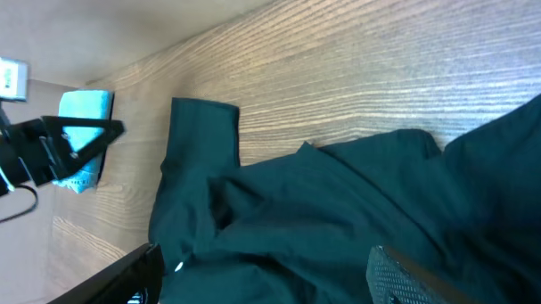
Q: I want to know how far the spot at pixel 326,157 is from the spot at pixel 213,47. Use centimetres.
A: Best guess: 25.3 centimetres.
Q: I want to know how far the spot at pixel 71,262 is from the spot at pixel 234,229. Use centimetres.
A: Best guess: 66.2 centimetres.
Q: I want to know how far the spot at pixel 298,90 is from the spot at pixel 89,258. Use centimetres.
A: Best guess: 64.3 centimetres.
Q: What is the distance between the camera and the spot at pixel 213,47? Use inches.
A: 16.6 inches.
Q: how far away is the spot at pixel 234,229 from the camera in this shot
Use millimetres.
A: 308 millimetres or so.
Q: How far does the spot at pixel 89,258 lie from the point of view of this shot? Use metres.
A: That's 0.654 metres.
